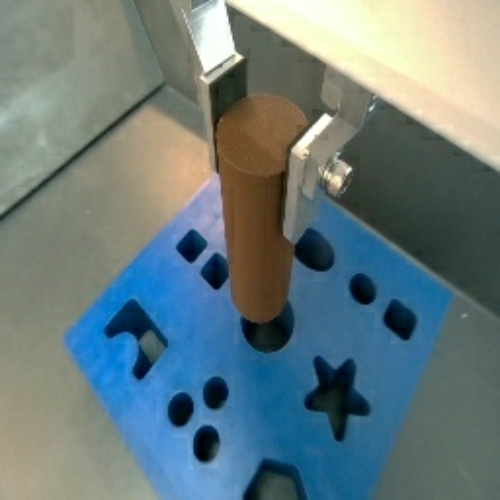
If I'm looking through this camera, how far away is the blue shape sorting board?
~8.8 inches
